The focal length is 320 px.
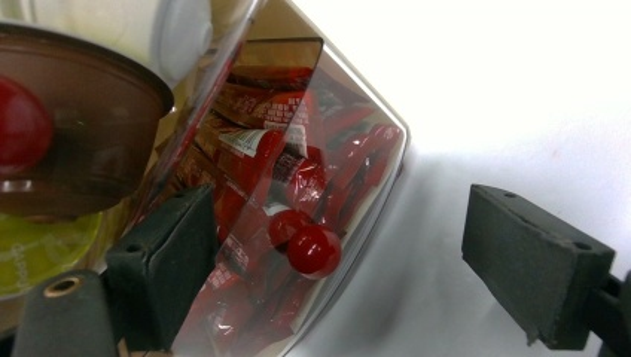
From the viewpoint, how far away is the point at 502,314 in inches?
4.38

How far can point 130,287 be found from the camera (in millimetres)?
60

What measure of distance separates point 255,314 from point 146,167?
0.237 ft

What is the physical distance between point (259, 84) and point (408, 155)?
8.2 cm

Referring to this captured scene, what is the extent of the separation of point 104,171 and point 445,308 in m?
0.122

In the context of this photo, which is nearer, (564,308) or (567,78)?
(564,308)

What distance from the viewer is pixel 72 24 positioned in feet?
0.219

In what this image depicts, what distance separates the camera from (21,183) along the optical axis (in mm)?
66

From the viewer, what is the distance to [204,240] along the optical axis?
0.278 ft

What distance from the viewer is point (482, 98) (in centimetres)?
14.9

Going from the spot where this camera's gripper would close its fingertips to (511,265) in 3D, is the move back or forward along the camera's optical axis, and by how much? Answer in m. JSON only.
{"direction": "back", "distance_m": 0.038}

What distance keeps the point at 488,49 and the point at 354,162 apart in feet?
0.312

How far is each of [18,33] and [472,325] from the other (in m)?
0.149

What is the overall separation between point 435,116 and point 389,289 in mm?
87

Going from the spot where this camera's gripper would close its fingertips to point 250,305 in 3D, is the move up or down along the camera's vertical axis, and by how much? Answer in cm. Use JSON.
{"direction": "down", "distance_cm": 4.1}

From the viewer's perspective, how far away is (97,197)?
75 millimetres

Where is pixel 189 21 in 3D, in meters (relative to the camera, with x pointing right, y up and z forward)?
(-0.033, 0.041, 0.084)

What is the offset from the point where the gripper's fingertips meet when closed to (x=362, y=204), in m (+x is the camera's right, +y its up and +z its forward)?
(0.010, -0.003, 0.023)

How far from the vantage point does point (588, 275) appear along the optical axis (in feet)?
0.197

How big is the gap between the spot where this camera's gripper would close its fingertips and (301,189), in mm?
15

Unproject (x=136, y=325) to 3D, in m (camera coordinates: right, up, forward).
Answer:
(-0.035, -0.029, 0.063)

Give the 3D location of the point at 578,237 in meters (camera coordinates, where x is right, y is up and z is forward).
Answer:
(0.052, -0.012, 0.064)

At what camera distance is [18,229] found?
8.4 centimetres

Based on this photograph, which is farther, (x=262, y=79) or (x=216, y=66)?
(x=262, y=79)

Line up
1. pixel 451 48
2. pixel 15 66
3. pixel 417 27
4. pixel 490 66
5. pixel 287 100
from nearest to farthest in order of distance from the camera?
1. pixel 15 66
2. pixel 287 100
3. pixel 490 66
4. pixel 451 48
5. pixel 417 27

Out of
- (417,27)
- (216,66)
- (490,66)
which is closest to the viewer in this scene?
(216,66)
